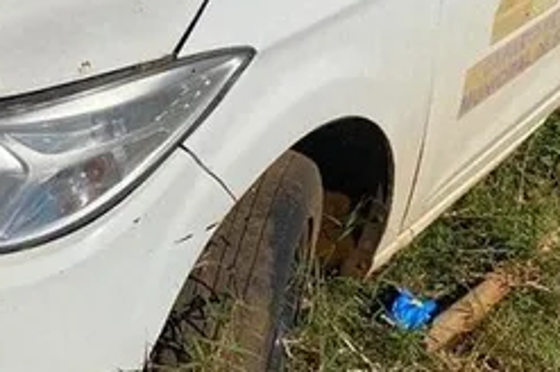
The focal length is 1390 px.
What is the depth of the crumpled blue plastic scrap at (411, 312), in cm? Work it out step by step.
Edge pixels: (387, 303), (432, 320)
Actual size ≈ 11.1 cm
Apparent size = sqrt((432 - 387)^2 + (320 - 303)^2) = 48 px
Depth = focal length * actual size / apparent size = 1390 * 11.1 / 48 = 321.4 cm
